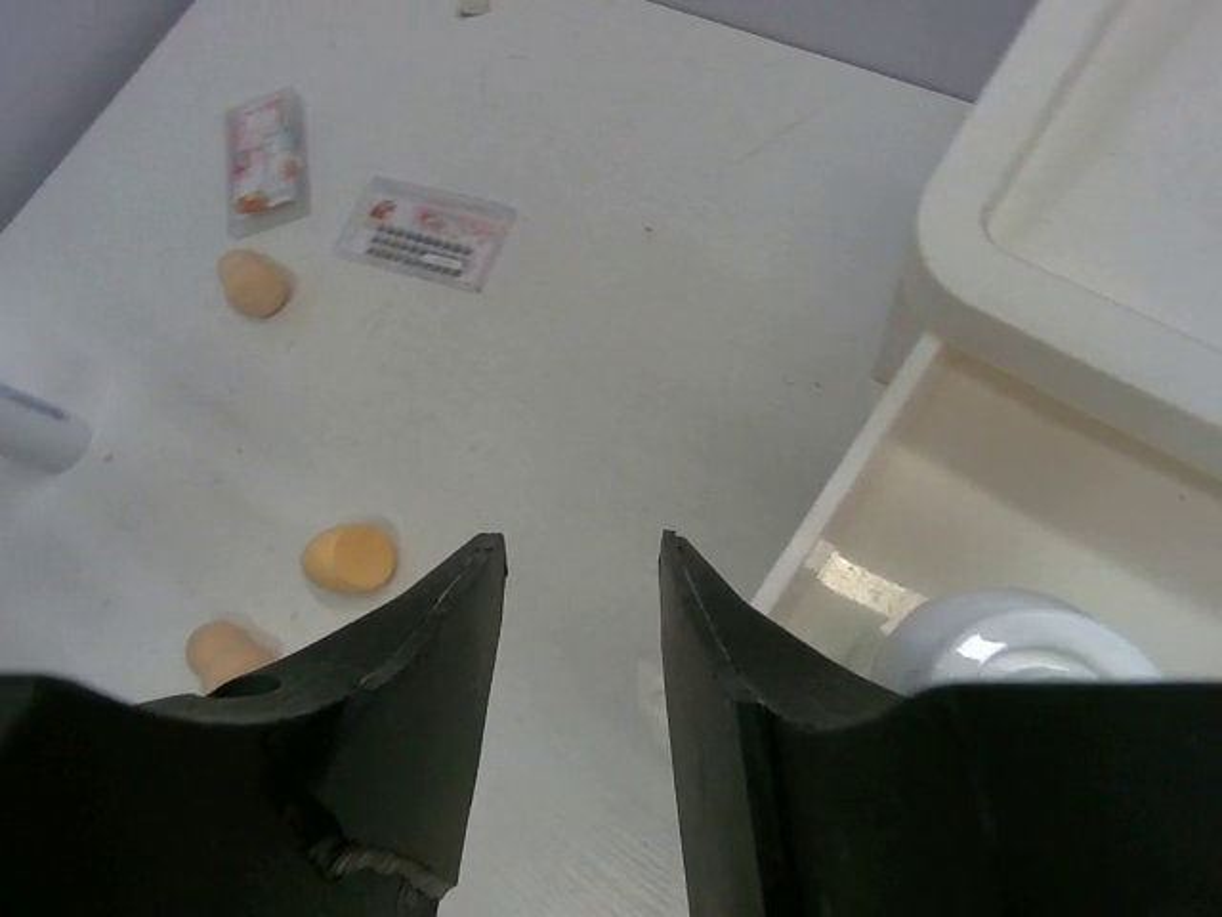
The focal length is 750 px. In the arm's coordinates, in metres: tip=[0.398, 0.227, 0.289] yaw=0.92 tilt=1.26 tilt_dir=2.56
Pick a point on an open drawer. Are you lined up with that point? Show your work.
Open drawer: pixel (995, 478)
Going straight down, the gripper lands at: (704, 679)
Error right in the picture ~ 0.113 m
Error up in the picture ~ 0.048 m
Picture right, in the arm's axes = (cos(yaw), sin(yaw)) = (cos(0.92), sin(0.92)) = (0.606, 0.796)
Picture up, in the arm's axes = (-sin(yaw), cos(yaw)) = (-0.796, 0.606)
Move = error right * picture right + error up * picture up = 0.113 * (0.606, 0.796) + 0.048 * (-0.796, 0.606) = (0.030, 0.119) m
Target = tip + move = (0.398, 0.227) + (0.030, 0.119) = (0.428, 0.346) m
Length of the move = sqrt(0.030**2 + 0.119**2) = 0.123 m
Lined up (within 0.02 m)? 0.123 >= 0.02, so no
